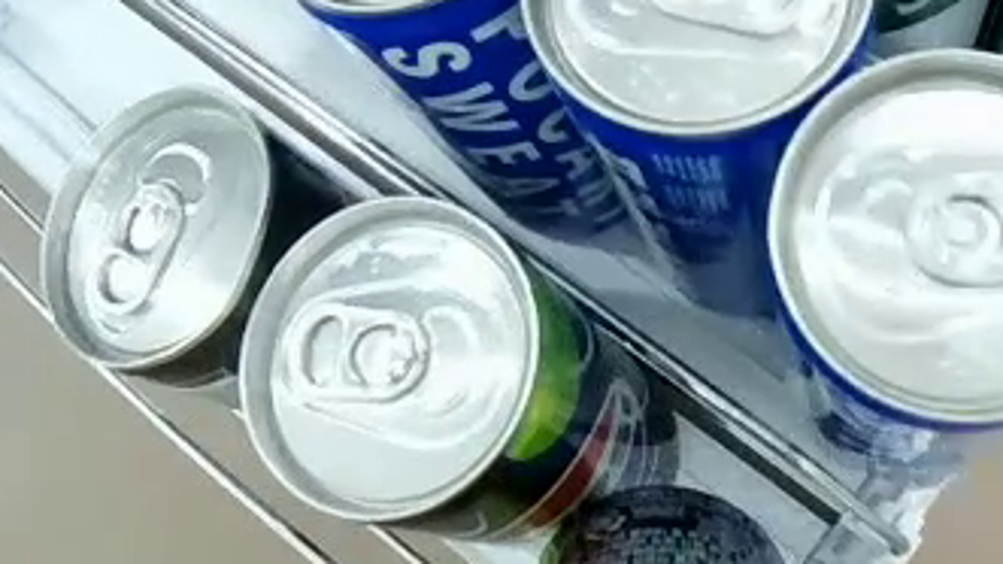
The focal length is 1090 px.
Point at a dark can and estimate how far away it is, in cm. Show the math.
Location: (428, 386)
Opposite edges: (341, 515), (551, 287)
Size in the image = sqrt((551 - 341)**2 + (515 - 287)**2) = 310 px
Real size ~ 4.6 cm
Depth = focal length * real size / size in the image = 1090 * 4.6 / 310 = 16.2 cm
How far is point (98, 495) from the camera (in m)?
0.309
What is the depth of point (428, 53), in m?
0.170
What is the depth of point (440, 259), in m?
0.155
